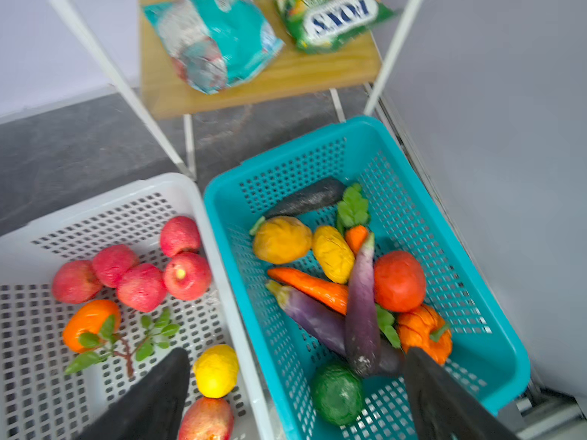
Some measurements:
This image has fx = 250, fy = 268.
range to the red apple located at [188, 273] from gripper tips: 11.1 in
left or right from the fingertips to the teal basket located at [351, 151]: right
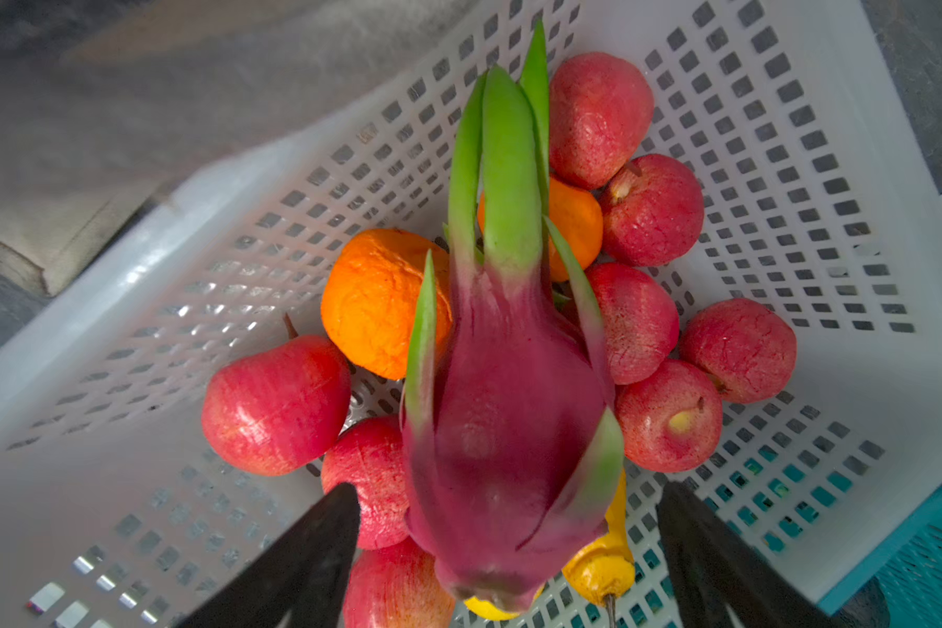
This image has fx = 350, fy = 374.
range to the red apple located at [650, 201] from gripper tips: 5.5 in
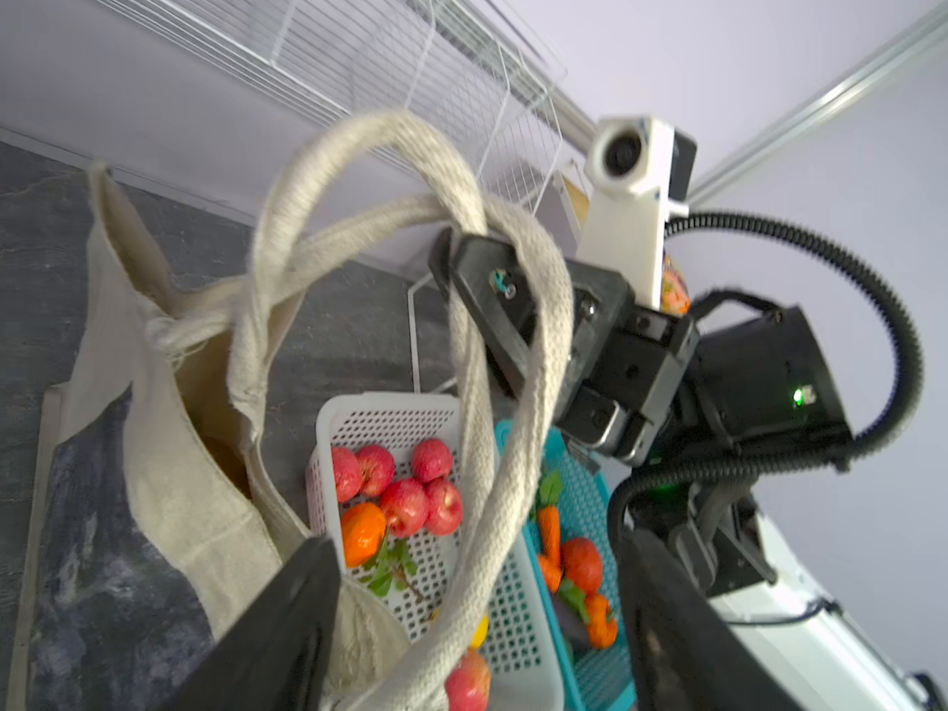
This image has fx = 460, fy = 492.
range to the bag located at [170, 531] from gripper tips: 7.3 in
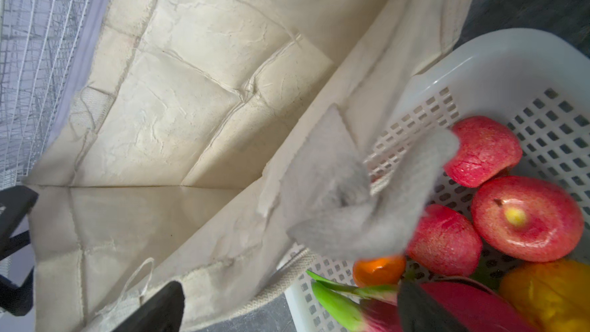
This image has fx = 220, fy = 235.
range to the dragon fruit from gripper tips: 5.7 in
